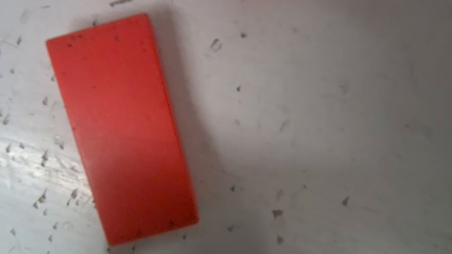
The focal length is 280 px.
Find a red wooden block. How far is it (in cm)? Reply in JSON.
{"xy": [105, 59], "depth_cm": 7.8}
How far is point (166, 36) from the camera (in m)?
0.091
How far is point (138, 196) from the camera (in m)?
0.085
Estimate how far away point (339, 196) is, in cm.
10.2
